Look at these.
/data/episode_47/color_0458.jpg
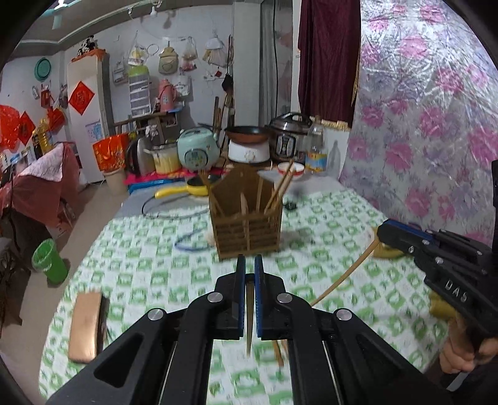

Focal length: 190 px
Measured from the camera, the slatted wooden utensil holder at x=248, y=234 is 402mm away.
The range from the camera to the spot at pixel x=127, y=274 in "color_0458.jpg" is 365mm.
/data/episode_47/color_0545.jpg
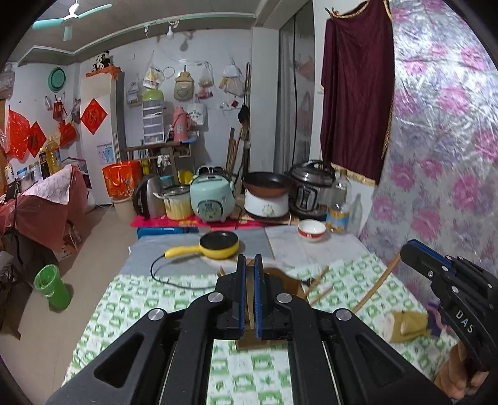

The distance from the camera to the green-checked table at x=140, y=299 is 456mm.
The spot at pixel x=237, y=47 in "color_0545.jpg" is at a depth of 1663mm.
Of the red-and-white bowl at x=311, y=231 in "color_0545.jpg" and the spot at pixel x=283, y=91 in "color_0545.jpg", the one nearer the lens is the red-and-white bowl at x=311, y=231 in "color_0545.jpg".
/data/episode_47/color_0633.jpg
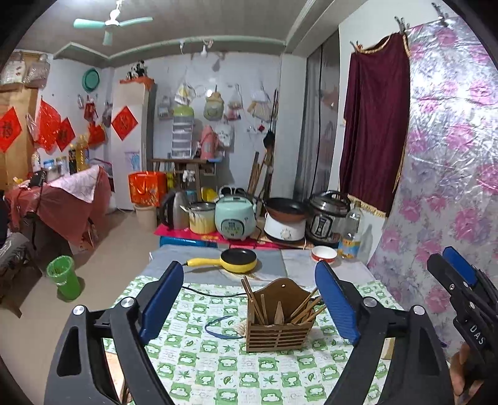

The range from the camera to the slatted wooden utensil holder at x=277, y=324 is 352mm.
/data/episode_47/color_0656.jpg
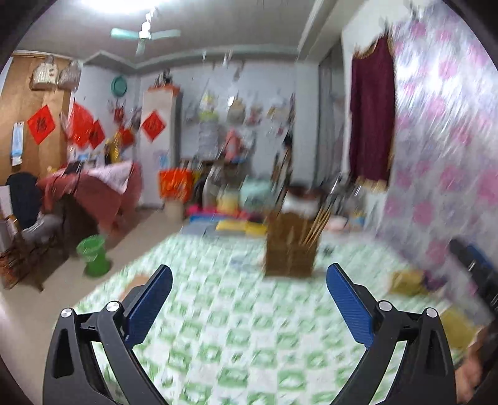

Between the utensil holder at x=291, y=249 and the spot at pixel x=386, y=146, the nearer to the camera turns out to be the utensil holder at x=291, y=249.
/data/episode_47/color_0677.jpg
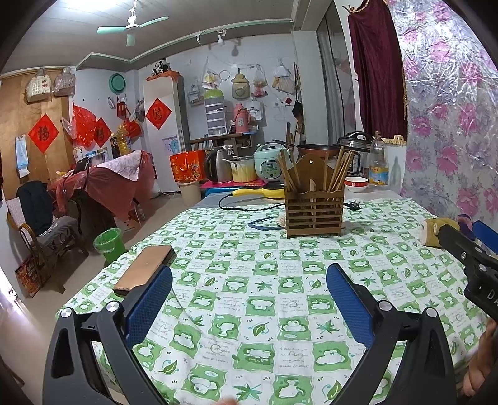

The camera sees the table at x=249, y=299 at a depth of 284mm.
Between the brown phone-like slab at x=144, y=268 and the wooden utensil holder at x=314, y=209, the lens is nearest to the brown phone-like slab.
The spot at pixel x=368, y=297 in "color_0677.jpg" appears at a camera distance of 65mm.
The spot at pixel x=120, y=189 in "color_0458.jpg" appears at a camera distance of 1677mm.
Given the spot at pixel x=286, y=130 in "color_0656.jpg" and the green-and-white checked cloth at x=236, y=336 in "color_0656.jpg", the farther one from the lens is the spot at pixel x=286, y=130 in "color_0656.jpg".
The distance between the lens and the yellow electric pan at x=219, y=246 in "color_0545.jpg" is 680mm.
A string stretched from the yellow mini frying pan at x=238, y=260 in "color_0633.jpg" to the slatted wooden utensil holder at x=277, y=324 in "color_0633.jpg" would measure 419mm.
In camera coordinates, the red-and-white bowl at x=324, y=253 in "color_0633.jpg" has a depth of 813mm.
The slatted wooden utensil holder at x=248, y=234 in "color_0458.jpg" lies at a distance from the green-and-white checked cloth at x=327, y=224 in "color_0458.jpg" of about 260mm.
